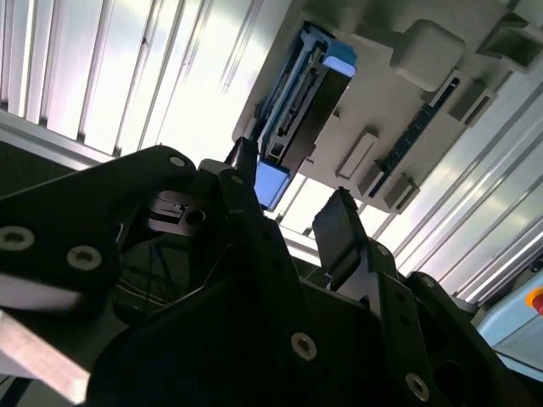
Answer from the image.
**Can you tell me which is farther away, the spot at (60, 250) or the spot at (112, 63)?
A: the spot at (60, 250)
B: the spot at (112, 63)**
B

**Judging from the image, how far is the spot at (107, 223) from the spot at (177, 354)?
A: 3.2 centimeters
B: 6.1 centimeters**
A

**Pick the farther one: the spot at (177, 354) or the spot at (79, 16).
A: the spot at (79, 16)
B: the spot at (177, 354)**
A

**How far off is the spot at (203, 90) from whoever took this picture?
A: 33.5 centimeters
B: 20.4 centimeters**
A

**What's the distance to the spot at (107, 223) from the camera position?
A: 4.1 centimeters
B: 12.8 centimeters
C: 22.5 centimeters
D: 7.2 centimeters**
D

